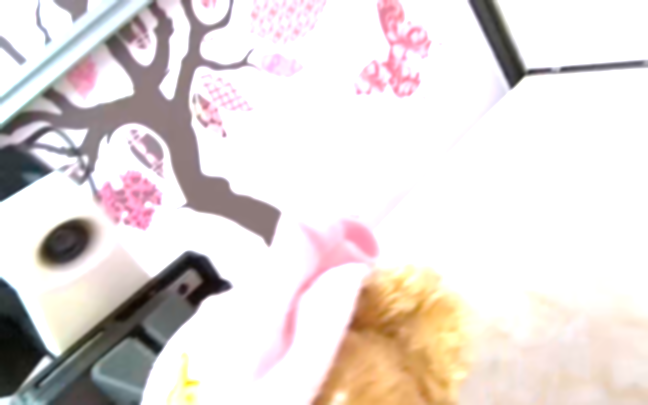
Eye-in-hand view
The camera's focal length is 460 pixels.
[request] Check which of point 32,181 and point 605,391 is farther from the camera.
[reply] point 605,391
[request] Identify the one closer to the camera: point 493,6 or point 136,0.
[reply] point 136,0
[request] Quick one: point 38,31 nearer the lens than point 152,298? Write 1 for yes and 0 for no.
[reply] 0
